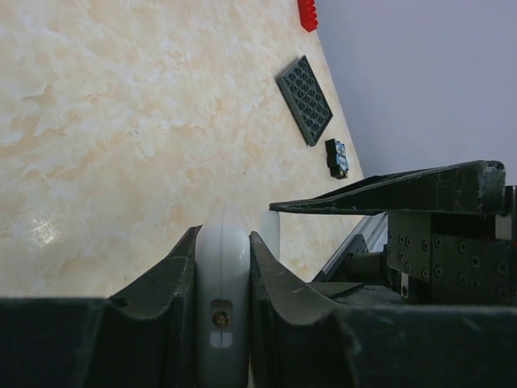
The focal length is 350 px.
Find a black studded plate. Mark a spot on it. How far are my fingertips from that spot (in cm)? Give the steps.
Where the fingertips would meet: pixel (222, 239), depth ≈ 14.9 cm
Black studded plate: pixel (298, 85), depth ≈ 59.5 cm
Forward = object depth − fingertip depth = 59.5 − 14.9 = 44.6 cm
Right of the fingertips ≈ 13.0 cm
Down from the fingertips ≈ -20.5 cm
Total distance = √(forward² + right² + down²) = √(44.6² + 13.0² + (-20.5)²) = 50.8 cm
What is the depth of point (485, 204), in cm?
13.6
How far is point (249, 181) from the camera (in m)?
0.45
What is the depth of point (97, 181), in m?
0.29
